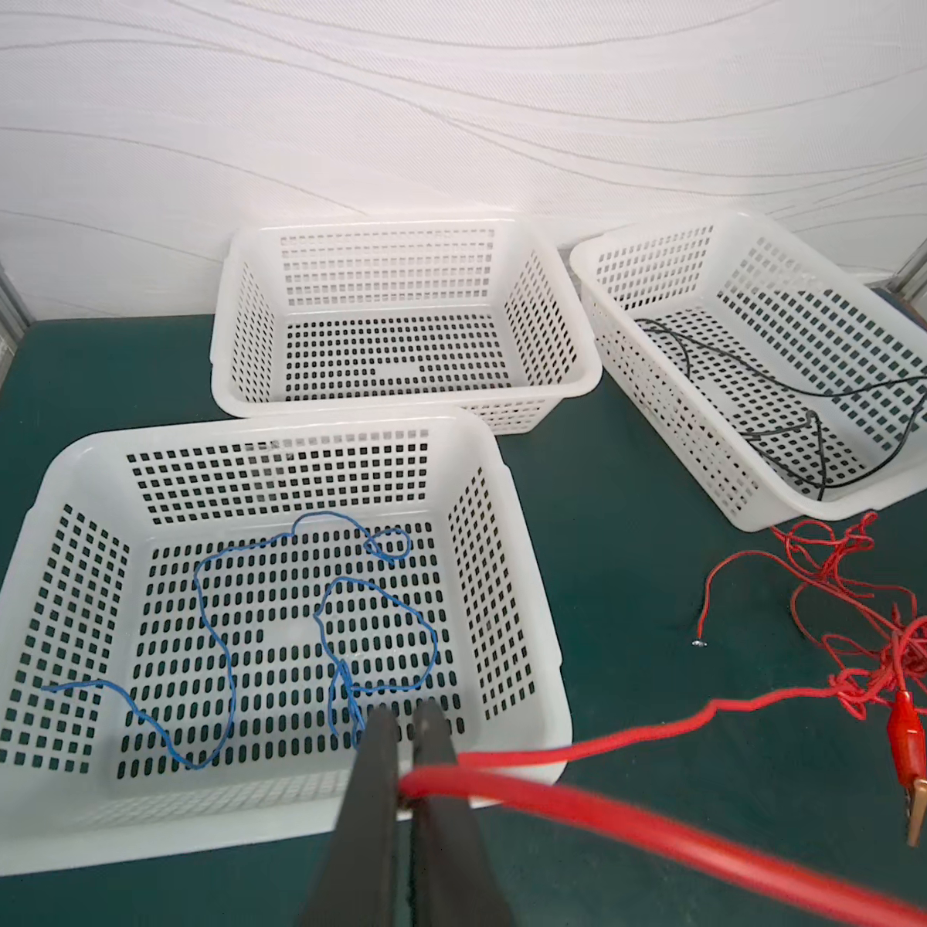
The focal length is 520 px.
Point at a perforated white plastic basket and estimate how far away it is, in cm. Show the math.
Position in the image: (66, 789)
Edges: (209, 423), (264, 840)
Apparent span = √((264 − 209)² + (840 − 423)²) = 421 px
Real span ≈ 26.8 cm
Distance = focal length × real span / apparent span = 520 × 26.8 / 421 = 33.1 cm
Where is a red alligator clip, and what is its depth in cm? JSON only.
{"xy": [906, 764], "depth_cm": 31.4}
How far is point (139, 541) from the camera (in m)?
0.459
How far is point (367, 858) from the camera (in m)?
0.066
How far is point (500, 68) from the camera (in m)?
0.487
